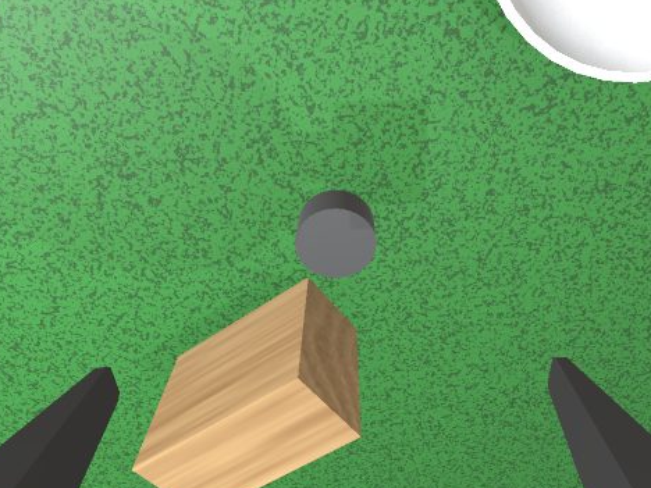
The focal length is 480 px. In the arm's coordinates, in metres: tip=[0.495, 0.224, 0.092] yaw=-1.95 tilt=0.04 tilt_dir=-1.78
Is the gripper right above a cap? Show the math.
Cap: pixel (335, 234)
Where the gripper would land: (335, 216)
Gap right in the image: about -0.001 m
Gap up in the image: about -0.008 m
Image right, in the arm's axes = (cos(yaw), sin(yaw)) = (cos(-1.95), sin(-1.95)) = (-0.370, -0.929)
Image up, in the arm's axes = (-sin(yaw), cos(yaw)) = (0.929, -0.370)
Move = gap right * image right + gap up * image up = -0.001 * (-0.370, -0.929) + (-0.008) * (0.929, -0.370) = (-0.007, 0.004) m
Goal = tip + move = (0.495, 0.224) + (-0.007, 0.004) = (0.488, 0.228) m
Distance to move = sqrt((-0.007)^2 + 0.004^2) = 0.008 m
Lined up (within 0.02 m)? 0.008 < 0.02, so yes
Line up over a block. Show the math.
Block: pixel (255, 402)
Where the gripper would land: (335, 216)
Gap right in the image: about -0.031 m
Gap up in the image: about -0.050 m
Image right, in the arm's axes = (cos(yaw), sin(yaw)) = (cos(-1.95), sin(-1.95)) = (-0.370, -0.929)
Image up, in the arm's axes = (-sin(yaw), cos(yaw)) = (0.929, -0.370)
Move = gap right * image right + gap up * image up = -0.031 * (-0.370, -0.929) + (-0.050) * (0.929, -0.370) = (-0.035, 0.047) m
Goal = tip + move = (0.495, 0.224) + (-0.035, 0.047) = (0.460, 0.271) m
Distance to move = sqrt((-0.035)^2 + 0.047^2) = 0.059 m
Already lined up (within 0.02 m)? 0.059 >= 0.02, so no
